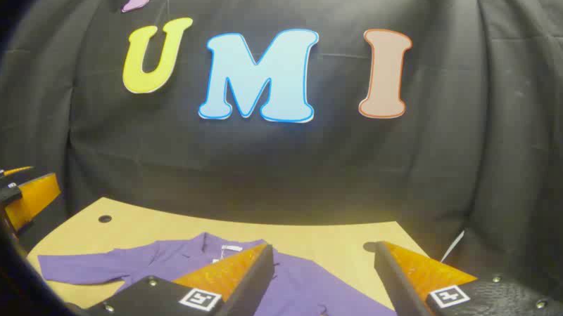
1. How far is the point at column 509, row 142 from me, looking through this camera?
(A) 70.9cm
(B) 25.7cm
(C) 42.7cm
(C)
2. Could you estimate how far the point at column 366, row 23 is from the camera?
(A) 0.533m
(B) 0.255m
(A)
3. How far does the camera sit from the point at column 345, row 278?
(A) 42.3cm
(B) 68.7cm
(A)
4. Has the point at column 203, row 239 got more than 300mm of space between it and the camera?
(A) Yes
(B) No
(A)
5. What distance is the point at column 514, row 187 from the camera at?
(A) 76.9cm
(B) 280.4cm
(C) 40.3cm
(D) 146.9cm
(C)
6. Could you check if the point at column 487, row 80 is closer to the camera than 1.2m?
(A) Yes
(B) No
(A)
